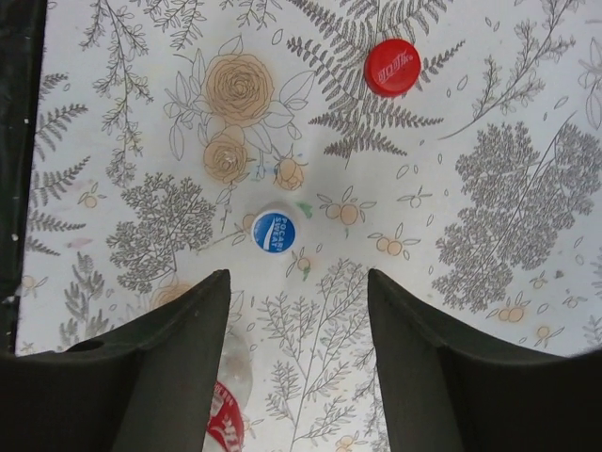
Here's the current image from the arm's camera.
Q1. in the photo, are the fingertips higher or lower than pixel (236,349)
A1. higher

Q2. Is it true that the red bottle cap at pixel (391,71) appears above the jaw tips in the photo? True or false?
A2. true

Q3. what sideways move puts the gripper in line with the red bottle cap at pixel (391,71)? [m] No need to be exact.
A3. right by 0.05 meters

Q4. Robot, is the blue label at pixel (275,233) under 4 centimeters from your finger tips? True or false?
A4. false

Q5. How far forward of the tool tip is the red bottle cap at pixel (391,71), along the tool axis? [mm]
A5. ~113 millimeters

